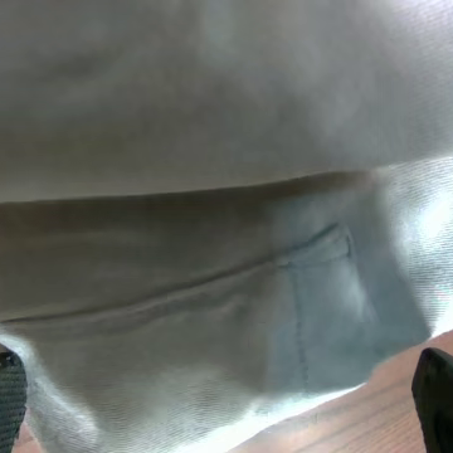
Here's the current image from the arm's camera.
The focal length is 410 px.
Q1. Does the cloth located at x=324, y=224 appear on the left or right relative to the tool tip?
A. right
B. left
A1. A. right

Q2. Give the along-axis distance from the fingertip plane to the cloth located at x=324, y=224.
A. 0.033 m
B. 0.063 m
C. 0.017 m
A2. A. 0.033 m

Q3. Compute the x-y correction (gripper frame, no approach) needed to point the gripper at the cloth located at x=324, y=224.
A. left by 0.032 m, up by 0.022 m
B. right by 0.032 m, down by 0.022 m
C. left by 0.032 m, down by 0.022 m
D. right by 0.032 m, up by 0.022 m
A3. D. right by 0.032 m, up by 0.022 m

